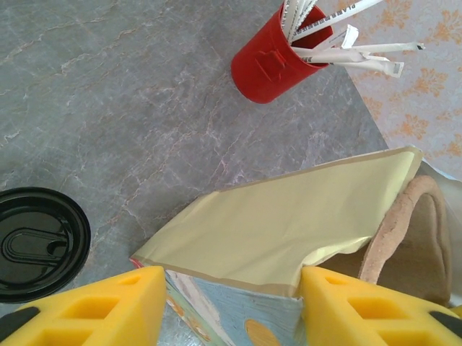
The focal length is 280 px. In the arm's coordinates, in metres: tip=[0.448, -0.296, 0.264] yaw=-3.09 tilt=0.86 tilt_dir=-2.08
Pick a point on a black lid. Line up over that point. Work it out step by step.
Black lid: pixel (45, 234)
Spot straight below the gripper: (113, 256)
Gap right in the picture ≈ -0.063 m
Gap up in the picture ≈ 0.020 m
Picture right, in the arm's axes = (cos(yaw), sin(yaw)) = (cos(-3.09), sin(-3.09)) = (-0.999, -0.052)
Picture up, in the arm's axes = (-sin(yaw), cos(yaw)) = (0.052, -0.999)
Move = gap right × picture right + gap up × picture up = -0.063 × (-0.999, -0.052) + 0.020 × (0.052, -0.999) = (0.064, -0.017) m
New position = tip + move = (0.448, -0.296) + (0.064, -0.017) = (0.512, -0.313) m
Length of the move = √(0.064² + (-0.017)²) = 0.066 m
Lined up already (within 0.02 m)? 0.066 ≥ 0.02, so no
